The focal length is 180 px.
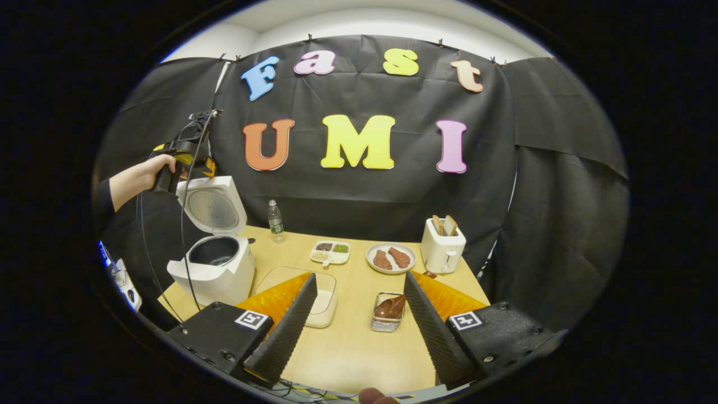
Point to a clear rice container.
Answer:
[322, 294]

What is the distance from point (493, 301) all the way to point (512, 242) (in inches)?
17.91

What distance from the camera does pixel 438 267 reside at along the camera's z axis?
577 millimetres

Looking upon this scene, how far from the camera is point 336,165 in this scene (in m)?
0.87

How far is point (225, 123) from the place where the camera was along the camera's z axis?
0.73m

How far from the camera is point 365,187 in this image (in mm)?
888

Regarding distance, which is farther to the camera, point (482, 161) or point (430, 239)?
point (482, 161)

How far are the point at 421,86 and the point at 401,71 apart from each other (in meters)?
0.15

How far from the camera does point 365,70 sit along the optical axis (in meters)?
0.71

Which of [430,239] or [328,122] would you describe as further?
[328,122]

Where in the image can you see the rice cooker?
(212, 269)

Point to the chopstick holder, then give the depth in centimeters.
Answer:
(386, 326), 34.6 centimeters

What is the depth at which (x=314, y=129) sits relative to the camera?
807 mm

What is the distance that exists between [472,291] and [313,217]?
837 mm

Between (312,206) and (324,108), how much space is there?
0.59m

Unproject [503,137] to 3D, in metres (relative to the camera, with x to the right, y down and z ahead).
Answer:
(0.829, -0.447, 0.729)

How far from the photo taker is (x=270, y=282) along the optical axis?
0.52 m

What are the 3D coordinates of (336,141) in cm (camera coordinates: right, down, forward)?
(-11.9, -35.8, 83.3)

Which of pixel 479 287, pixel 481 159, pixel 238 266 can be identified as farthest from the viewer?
pixel 481 159

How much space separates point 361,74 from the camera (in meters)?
0.72
